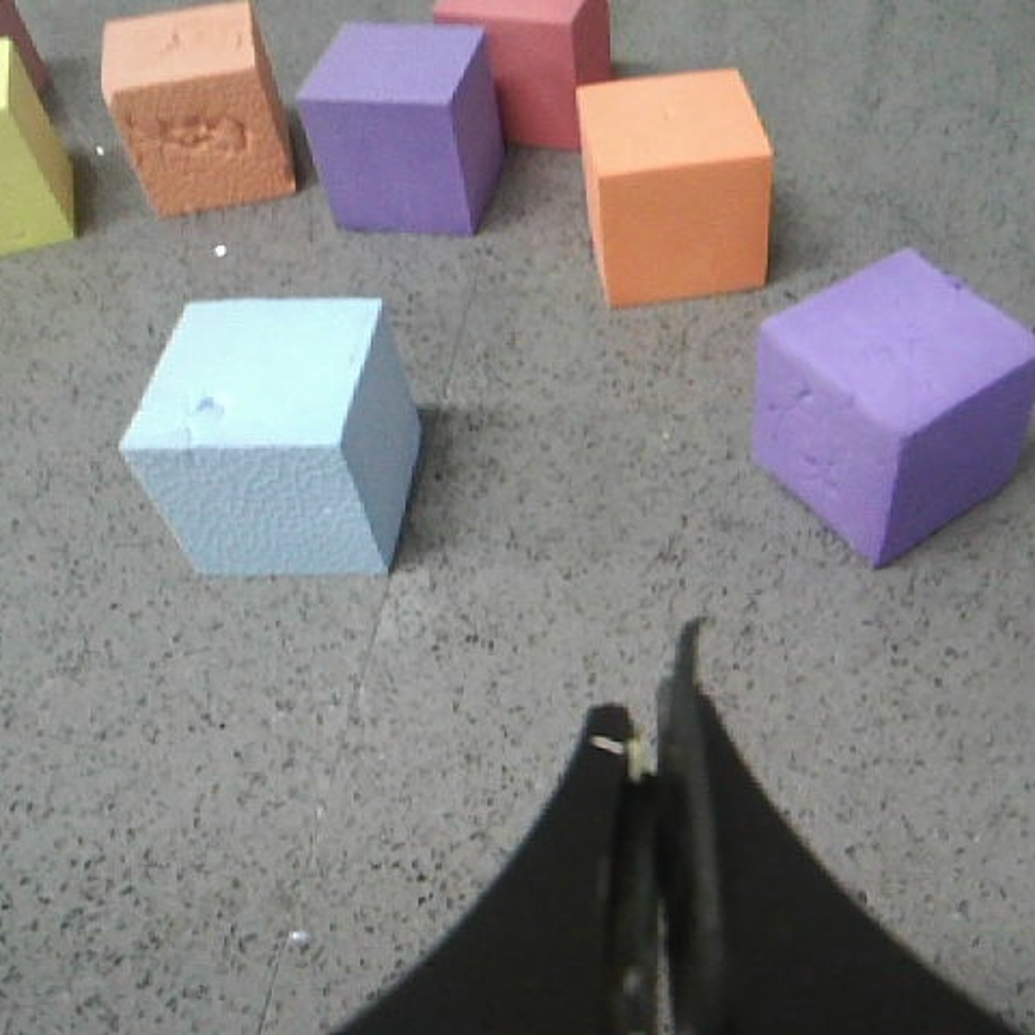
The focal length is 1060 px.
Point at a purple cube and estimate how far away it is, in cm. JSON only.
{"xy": [895, 382], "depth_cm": 28.5}
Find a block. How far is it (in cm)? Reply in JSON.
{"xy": [274, 432], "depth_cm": 28.5}
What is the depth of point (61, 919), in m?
0.261
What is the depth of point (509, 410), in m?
0.370
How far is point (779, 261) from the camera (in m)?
0.418
